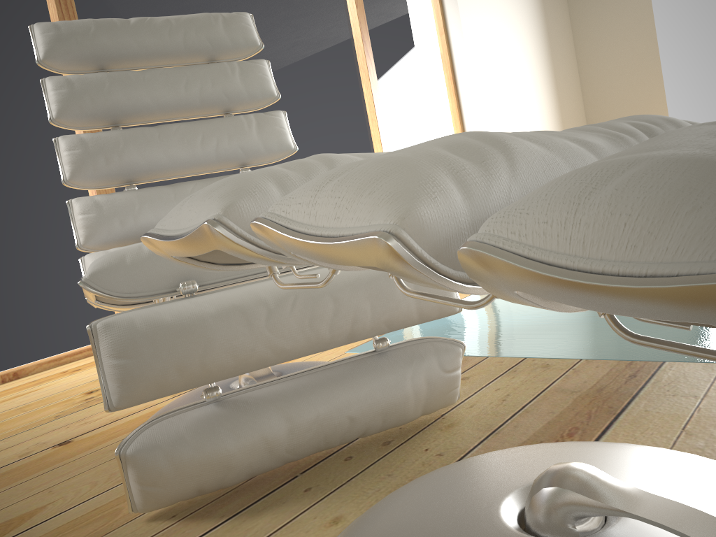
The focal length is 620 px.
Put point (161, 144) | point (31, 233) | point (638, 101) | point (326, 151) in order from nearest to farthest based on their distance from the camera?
point (161, 144), point (31, 233), point (326, 151), point (638, 101)

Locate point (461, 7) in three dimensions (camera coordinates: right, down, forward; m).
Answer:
(0.76, -1.77, 4.51)

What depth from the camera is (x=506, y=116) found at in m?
4.87

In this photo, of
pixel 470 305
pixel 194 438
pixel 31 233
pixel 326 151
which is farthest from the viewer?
pixel 326 151

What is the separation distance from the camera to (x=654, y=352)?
120 centimetres

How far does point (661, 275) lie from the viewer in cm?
21

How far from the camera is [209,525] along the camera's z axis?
2.75ft

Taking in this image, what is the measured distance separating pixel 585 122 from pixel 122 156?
18.1ft

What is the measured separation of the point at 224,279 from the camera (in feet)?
3.10

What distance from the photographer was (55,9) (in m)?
2.44

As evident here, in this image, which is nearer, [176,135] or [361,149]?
[176,135]

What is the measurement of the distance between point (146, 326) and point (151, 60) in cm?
100

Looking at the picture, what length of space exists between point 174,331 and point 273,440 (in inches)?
8.6

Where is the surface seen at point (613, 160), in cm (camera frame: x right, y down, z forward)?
(11, -4, 26)

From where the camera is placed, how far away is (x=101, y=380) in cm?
82

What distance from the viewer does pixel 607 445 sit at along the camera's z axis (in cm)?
75

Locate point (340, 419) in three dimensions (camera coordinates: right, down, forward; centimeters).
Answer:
(-3, 26, 94)

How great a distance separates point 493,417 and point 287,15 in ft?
9.53

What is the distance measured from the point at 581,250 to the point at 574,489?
0.40 meters

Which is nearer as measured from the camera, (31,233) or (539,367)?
(539,367)

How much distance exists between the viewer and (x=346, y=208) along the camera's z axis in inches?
13.2

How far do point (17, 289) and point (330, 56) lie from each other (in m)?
2.16

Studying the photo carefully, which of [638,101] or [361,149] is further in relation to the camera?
[638,101]
